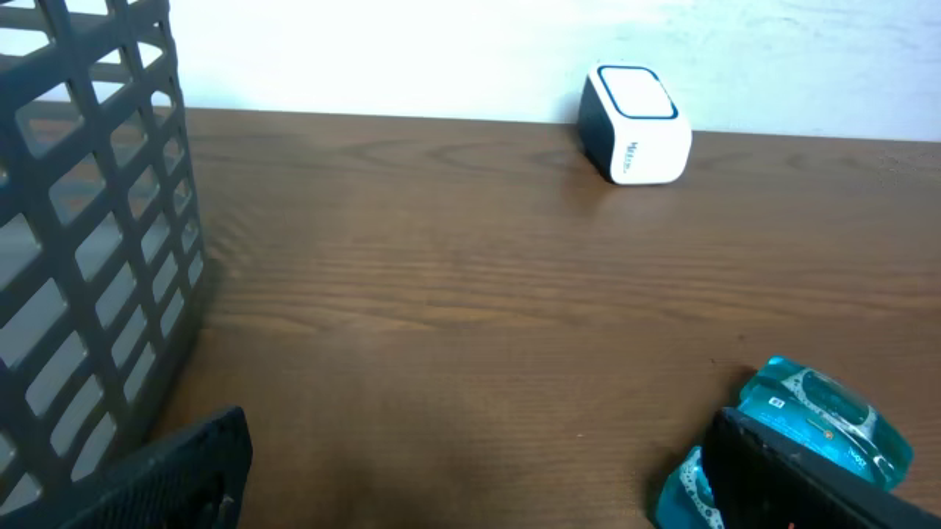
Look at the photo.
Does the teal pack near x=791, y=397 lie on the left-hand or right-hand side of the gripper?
Right
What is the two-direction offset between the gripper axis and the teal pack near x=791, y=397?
5.5 in right and 2.8 in down
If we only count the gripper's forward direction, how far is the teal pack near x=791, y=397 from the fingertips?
3.6 in
